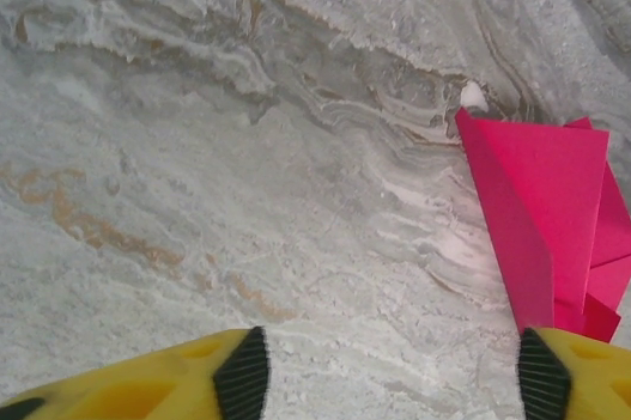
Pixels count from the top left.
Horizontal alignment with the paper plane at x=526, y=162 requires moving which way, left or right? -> From what I can see, right.
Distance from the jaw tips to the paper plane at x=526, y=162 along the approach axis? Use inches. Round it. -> 7 inches.
